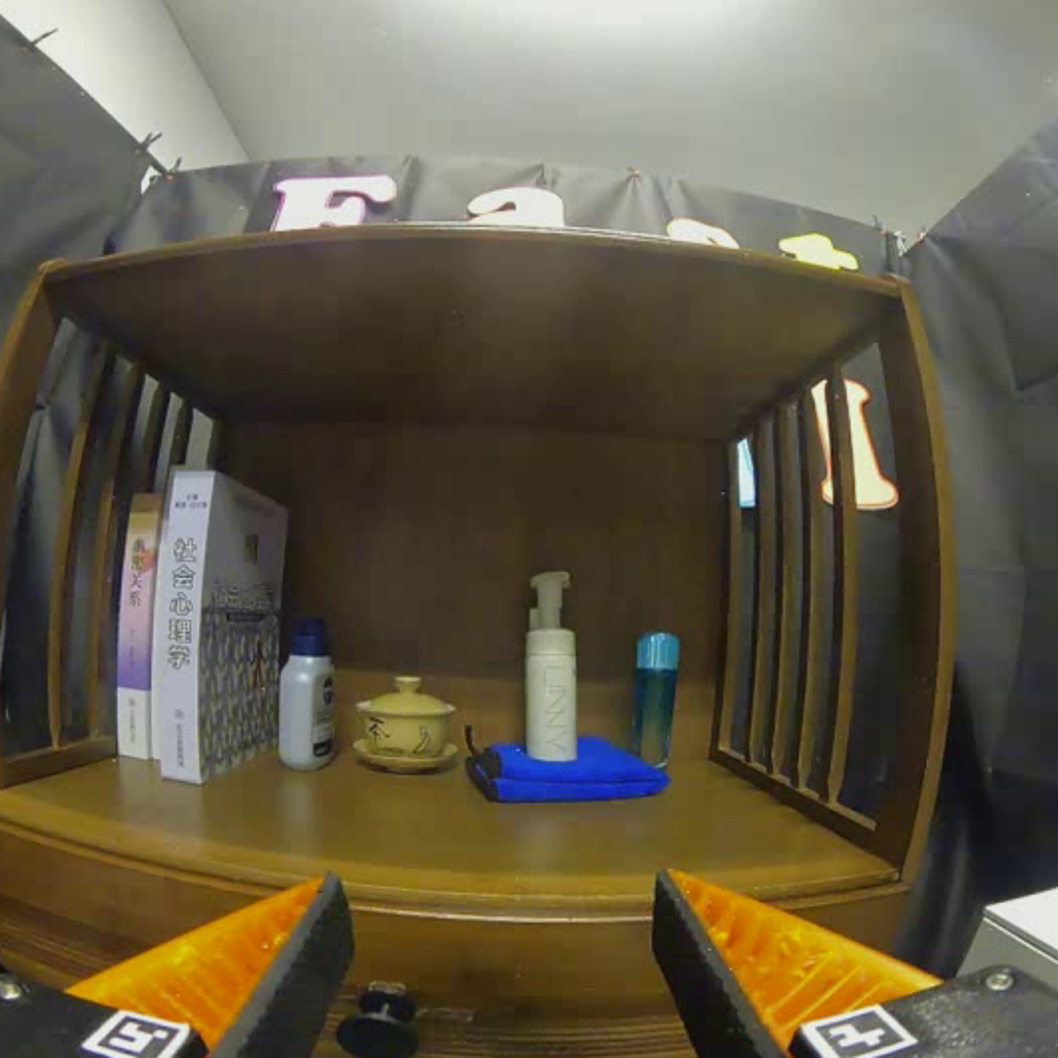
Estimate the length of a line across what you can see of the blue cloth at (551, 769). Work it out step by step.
Physical size ≈ 13.5 cm
Edges: (477, 772), (654, 767)
Size in the image = √((654 - 477)² + (772 - 767)²) = 177 px
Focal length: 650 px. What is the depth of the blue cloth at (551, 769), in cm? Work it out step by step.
Depth = focal length · physical size / size in the image = 650 · 13.5 / 177 = 49.6 cm
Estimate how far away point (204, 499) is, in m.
0.458
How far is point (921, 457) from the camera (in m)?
0.297
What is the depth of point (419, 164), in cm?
111.9
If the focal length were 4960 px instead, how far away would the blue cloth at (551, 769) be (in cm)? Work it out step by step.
Depth = focal length · physical size / size in the image = 4960 · 13.5 / 177 = 378.3 cm
